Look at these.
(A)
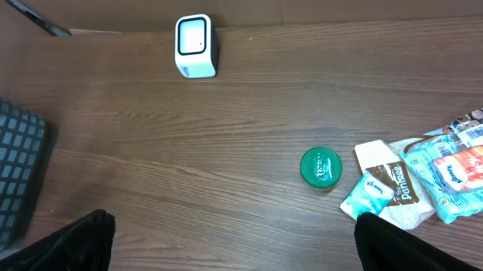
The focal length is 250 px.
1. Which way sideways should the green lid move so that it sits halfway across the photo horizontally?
Left.
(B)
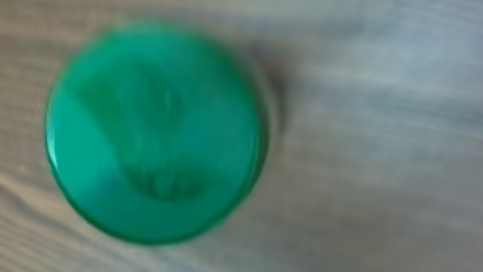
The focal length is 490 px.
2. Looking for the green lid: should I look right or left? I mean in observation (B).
Left.
